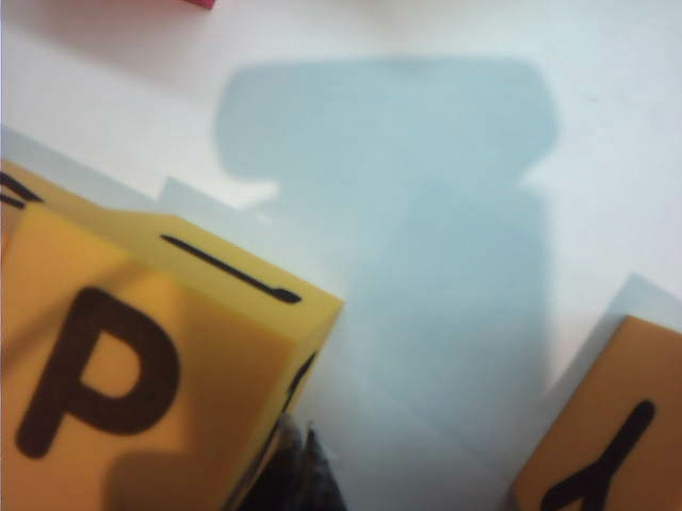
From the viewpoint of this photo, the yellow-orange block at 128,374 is 7.7 cm away.
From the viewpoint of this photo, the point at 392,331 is 12.1 cm away.
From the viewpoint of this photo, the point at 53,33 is 13.1 cm away.
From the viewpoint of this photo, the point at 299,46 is 12.2 cm away.
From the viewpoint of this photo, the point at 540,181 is 11.5 cm away.
